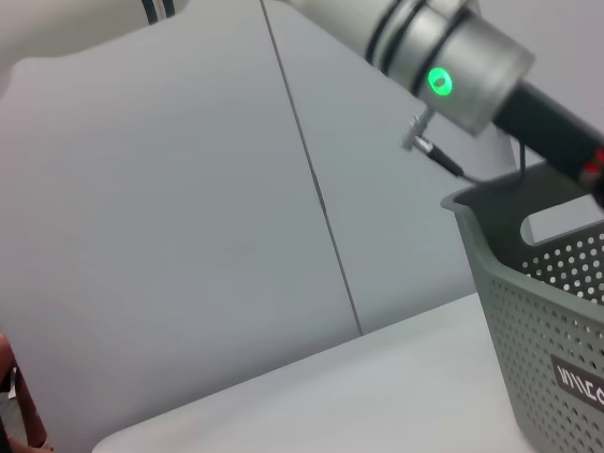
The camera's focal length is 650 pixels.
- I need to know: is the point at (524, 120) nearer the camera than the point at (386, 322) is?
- Yes.
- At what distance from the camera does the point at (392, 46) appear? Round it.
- 39 cm.
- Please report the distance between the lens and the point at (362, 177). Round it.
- 84 cm.
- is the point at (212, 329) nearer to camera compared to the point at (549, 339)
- No.
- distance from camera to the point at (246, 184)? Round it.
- 81 cm.
